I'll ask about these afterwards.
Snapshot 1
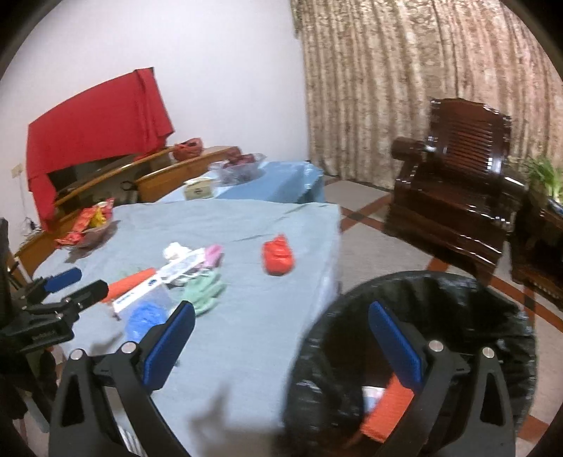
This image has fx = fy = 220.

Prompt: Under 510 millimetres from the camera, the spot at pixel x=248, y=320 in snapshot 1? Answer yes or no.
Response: yes

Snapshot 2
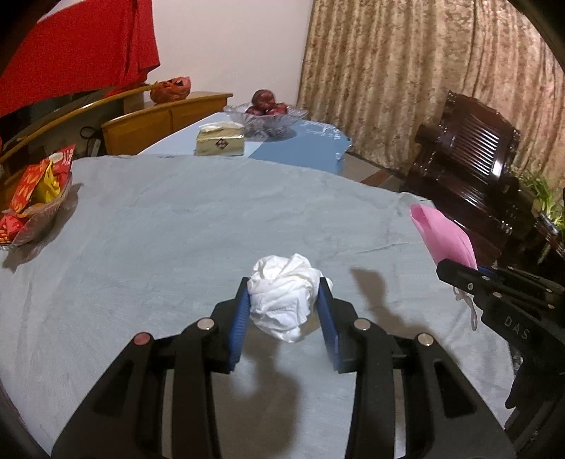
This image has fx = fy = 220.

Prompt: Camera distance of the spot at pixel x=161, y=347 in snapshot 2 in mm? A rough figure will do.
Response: The spot at pixel x=161, y=347 in snapshot 2 sits about 63 millimetres away.

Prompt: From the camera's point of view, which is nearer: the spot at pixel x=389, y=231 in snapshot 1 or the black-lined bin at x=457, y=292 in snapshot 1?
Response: That would be the black-lined bin at x=457, y=292 in snapshot 1.

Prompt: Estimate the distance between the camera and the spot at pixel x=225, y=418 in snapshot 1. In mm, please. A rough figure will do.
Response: Looks like 166 millimetres.

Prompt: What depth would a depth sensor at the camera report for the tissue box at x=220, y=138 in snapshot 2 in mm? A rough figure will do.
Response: 460 millimetres, roughly.

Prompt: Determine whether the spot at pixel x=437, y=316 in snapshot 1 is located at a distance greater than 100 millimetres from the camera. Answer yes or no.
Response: yes

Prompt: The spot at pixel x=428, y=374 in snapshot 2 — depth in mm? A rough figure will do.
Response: About 45 millimetres.

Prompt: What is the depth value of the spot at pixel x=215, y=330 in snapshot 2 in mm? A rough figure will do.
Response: Roughly 71 millimetres.

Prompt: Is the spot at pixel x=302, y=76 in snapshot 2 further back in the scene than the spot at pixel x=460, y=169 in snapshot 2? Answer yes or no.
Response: yes

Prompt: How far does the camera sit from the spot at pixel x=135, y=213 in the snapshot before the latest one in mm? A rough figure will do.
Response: The depth is 785 millimetres.

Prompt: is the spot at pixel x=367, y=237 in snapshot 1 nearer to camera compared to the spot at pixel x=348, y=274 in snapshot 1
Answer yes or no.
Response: no

